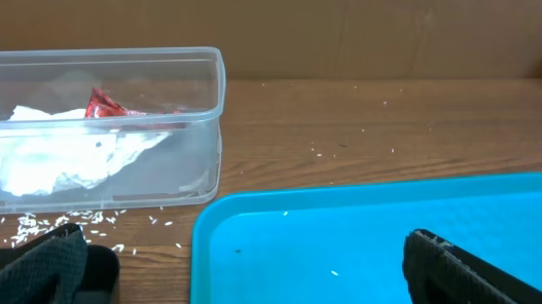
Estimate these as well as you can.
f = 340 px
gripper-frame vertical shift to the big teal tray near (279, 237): down by 5.9 inches
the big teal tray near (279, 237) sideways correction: right by 1.1 inches
